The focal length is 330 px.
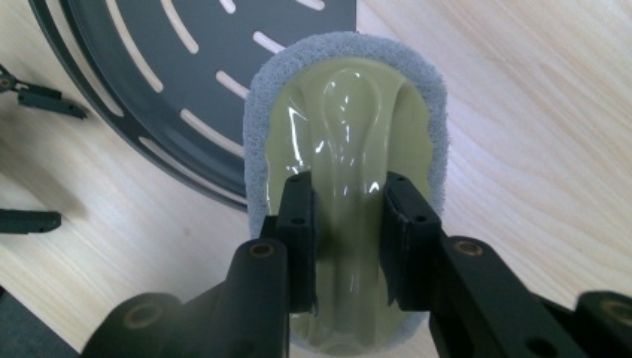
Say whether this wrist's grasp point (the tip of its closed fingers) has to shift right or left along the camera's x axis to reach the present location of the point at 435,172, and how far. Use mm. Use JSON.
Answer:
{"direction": "right", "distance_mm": 37}

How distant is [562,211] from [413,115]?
208 millimetres

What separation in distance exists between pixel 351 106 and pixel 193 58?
0.20 metres

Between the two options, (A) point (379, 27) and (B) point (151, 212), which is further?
(B) point (151, 212)

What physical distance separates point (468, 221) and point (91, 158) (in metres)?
0.30

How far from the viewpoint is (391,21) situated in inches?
9.18

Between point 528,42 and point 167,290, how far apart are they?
1.107ft

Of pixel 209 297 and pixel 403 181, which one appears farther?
pixel 403 181

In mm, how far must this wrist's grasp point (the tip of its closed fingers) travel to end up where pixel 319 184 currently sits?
20

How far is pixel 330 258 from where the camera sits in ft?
0.31

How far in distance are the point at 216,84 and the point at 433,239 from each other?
217 mm

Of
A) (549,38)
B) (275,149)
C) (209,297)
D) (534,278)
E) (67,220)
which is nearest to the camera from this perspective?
(209,297)

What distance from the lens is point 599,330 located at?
0.179ft

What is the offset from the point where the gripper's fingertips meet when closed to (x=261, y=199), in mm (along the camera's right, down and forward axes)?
(-30, 2, 16)

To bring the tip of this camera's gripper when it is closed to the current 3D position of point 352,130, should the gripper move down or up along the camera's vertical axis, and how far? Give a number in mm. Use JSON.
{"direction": "up", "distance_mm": 20}

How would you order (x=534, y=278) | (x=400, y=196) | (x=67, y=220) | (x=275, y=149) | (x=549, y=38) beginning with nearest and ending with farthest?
(x=400, y=196) < (x=275, y=149) < (x=549, y=38) < (x=534, y=278) < (x=67, y=220)

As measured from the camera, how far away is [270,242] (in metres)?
0.07

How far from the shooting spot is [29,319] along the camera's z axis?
0.29m

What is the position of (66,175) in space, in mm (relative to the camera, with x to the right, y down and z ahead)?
(-206, -3, 266)

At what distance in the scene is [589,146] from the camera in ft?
0.77

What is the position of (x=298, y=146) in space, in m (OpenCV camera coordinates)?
(-0.005, -0.010, 0.107)

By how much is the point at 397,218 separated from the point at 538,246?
22.7 cm

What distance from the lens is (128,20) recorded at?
0.803 ft

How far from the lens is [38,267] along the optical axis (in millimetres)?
279

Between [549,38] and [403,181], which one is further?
[549,38]

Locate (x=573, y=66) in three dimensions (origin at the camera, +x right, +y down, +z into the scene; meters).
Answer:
(0.183, -0.080, 0.228)

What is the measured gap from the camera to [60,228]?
27.2 centimetres
